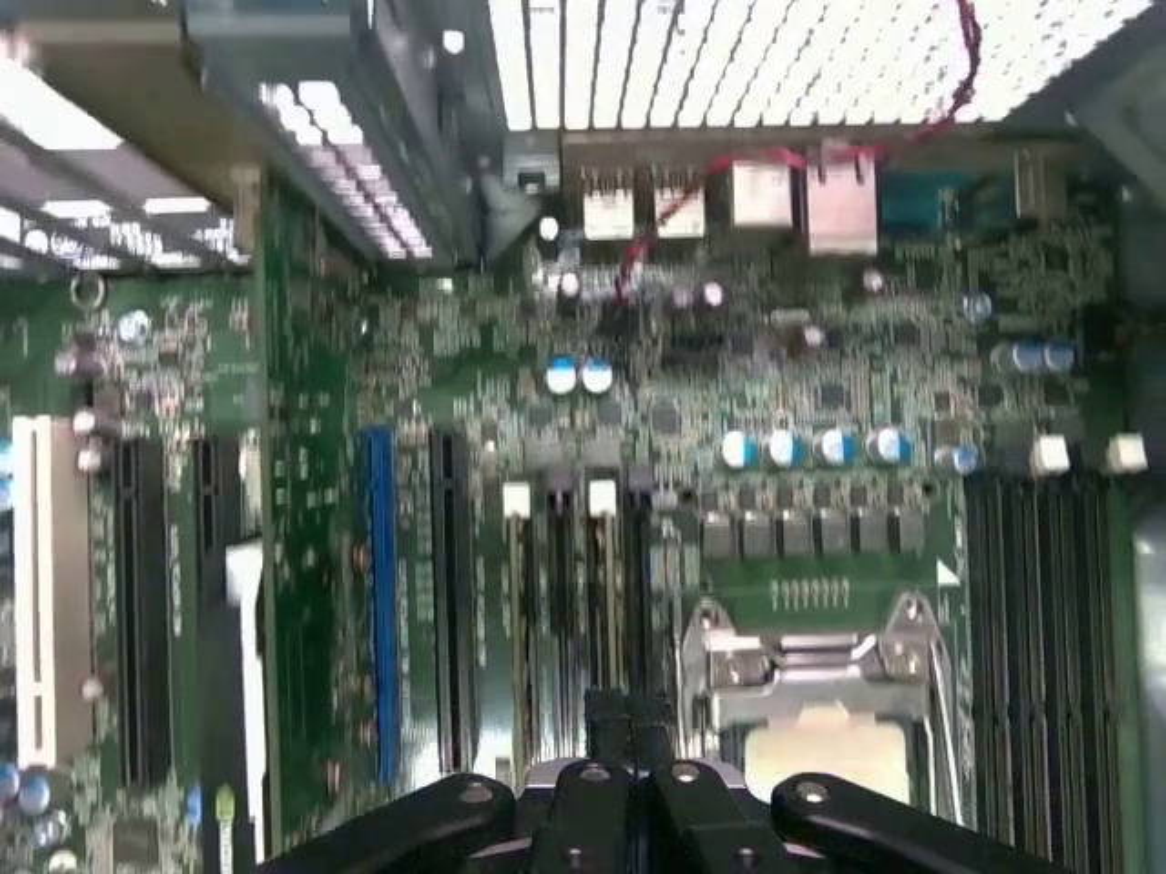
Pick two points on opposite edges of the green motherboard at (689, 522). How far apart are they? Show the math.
Actual span ≈ 28.3 cm
Opposite edges: (82, 522), (1125, 522)
Span in the image = 1125 − 82 = 1043 px
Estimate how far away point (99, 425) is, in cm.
18.3
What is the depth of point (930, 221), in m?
0.20
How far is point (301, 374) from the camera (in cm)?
13.7
